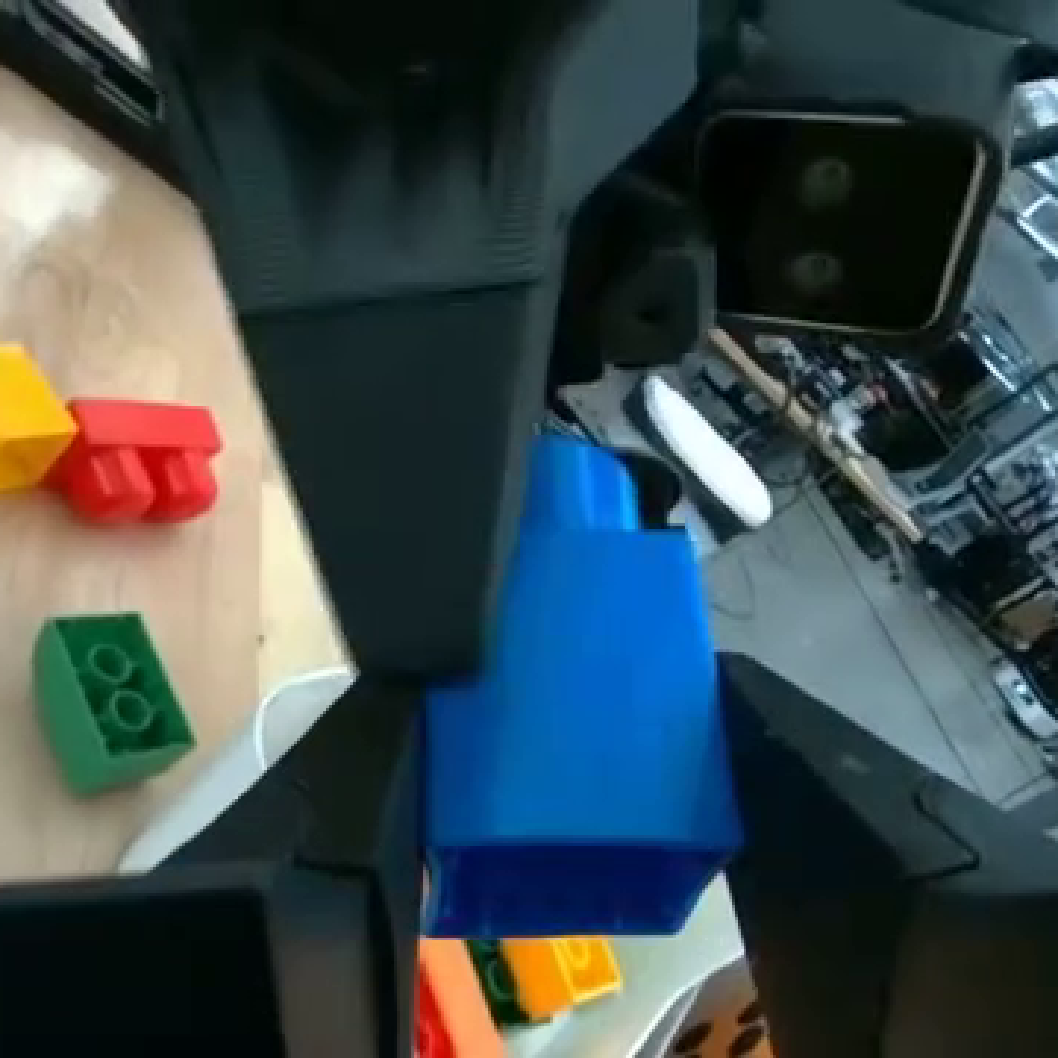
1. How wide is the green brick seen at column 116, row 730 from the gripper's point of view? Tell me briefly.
Somewhere near 1.4 inches.
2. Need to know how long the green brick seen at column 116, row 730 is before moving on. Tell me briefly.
Roughly 2.0 inches at its longest.
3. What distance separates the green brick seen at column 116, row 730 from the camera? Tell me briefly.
It's about 10.7 inches away.
